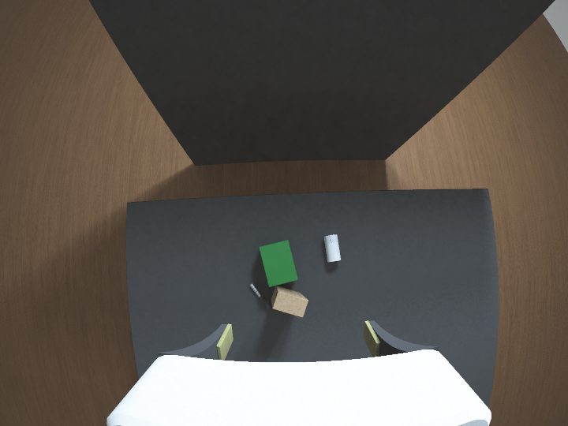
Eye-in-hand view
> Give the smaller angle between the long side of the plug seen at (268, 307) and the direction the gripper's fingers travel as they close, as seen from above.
~54°
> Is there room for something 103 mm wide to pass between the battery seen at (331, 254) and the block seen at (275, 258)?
No
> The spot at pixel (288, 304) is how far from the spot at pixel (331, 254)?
~143 mm
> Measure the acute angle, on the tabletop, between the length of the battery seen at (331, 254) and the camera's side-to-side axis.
~82°
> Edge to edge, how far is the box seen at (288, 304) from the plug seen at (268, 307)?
~7 mm
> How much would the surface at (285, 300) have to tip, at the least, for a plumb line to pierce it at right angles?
~0°
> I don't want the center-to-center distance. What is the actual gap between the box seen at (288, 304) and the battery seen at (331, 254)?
~78 mm
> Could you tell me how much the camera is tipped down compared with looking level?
~79°
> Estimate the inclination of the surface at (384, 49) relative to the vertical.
~0°
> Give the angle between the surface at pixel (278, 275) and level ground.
~0°
